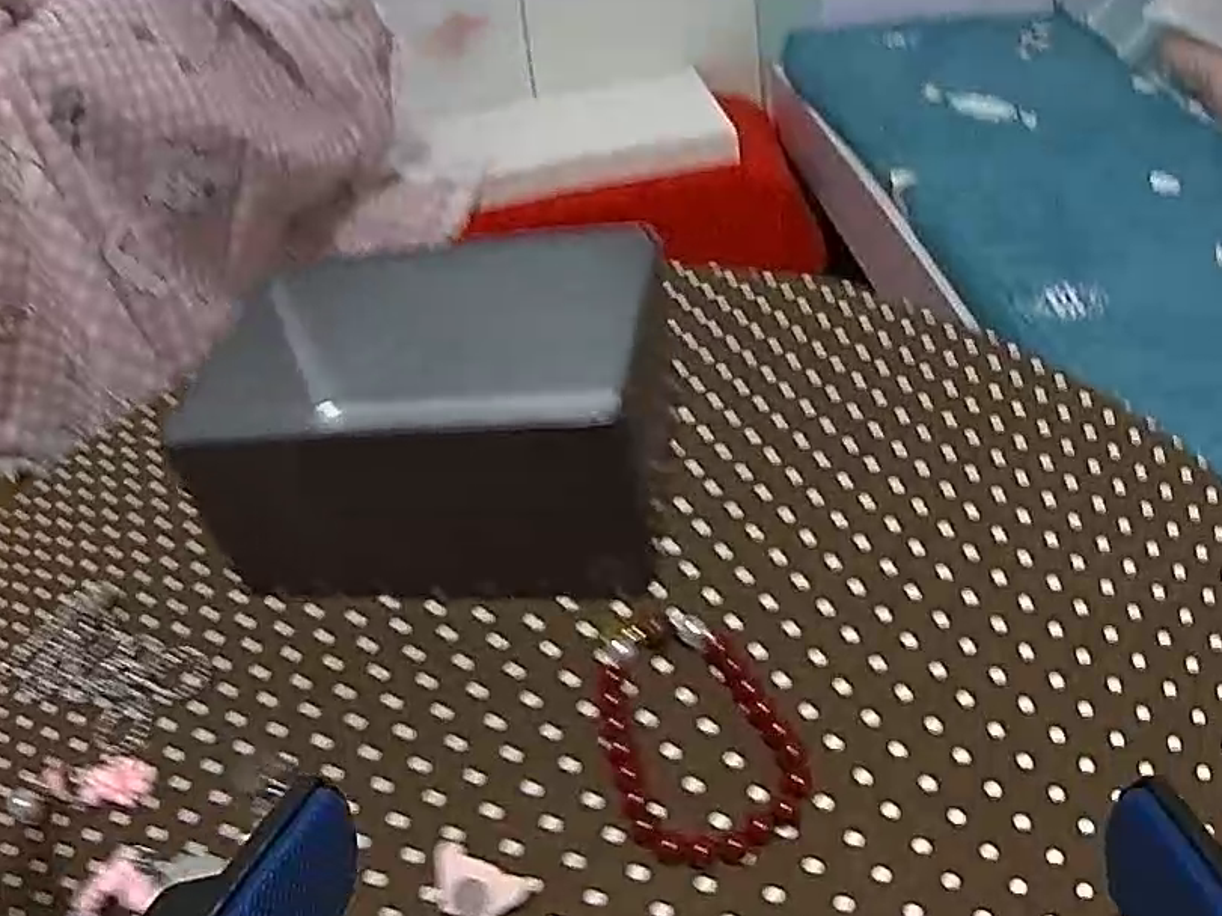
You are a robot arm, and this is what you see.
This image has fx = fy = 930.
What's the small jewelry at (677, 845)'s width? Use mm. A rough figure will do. 46mm
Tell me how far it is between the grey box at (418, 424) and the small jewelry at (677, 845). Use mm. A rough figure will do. 122mm
